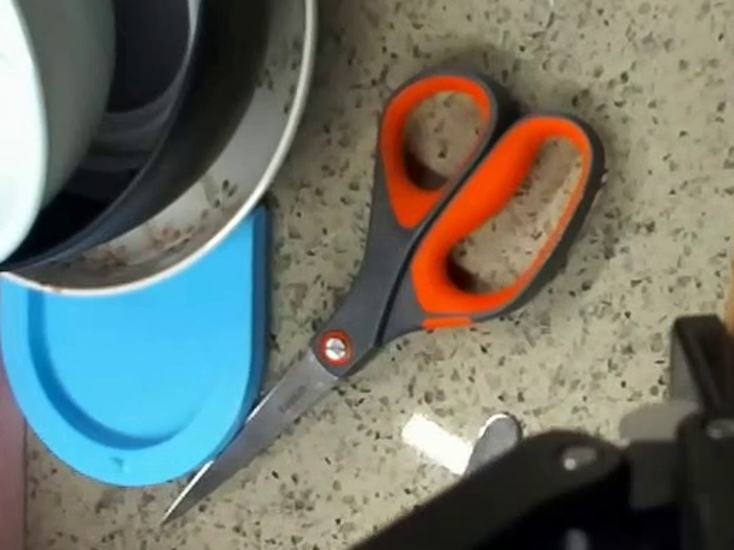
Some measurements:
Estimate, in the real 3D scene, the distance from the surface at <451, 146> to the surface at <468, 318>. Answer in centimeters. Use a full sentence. Measured in 3D, the distance from the surface at <451, 146> to the surface at <468, 318> is 5.6 centimetres.
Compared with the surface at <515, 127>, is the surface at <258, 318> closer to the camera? No
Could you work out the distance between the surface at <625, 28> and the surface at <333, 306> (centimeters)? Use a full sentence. From the surface at <625, 28> to the surface at <333, 306> it is 13.4 centimetres.
